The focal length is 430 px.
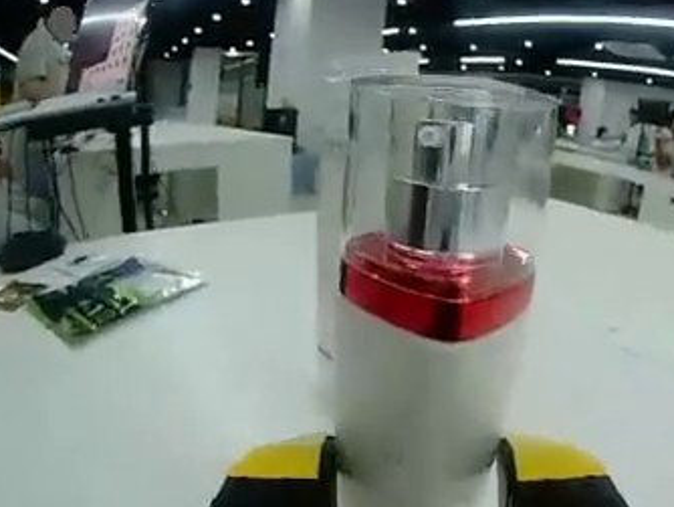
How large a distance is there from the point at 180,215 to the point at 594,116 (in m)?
4.559

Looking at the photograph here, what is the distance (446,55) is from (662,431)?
547.3cm

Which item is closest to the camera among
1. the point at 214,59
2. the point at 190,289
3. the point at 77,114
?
the point at 190,289

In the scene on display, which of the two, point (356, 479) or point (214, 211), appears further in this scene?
point (214, 211)

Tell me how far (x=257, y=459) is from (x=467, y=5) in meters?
5.566

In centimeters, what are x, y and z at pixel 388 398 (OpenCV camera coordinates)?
(1.0, 3.0, 8.5)

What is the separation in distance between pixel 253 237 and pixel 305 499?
482 mm

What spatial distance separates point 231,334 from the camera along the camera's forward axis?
1.028ft

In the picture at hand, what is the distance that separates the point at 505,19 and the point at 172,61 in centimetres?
423.0

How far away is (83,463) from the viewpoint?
6.94 inches

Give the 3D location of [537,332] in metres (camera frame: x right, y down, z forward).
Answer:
(0.163, 0.066, 0.318)

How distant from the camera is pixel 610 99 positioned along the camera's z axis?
402.9cm

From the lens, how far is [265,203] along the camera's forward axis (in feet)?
6.909

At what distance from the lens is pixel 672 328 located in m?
0.306

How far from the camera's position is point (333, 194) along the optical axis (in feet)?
0.660

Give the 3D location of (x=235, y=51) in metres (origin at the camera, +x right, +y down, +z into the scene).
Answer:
(-1.430, -2.603, 5.064)

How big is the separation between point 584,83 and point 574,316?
511.7 centimetres

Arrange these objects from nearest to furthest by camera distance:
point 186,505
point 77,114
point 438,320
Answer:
point 438,320, point 186,505, point 77,114

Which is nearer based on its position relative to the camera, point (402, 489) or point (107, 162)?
point (402, 489)

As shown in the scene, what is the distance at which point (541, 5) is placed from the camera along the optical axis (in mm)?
3853

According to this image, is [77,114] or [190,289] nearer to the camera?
[190,289]

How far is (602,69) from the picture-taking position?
401.0cm

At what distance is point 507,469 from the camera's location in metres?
0.085
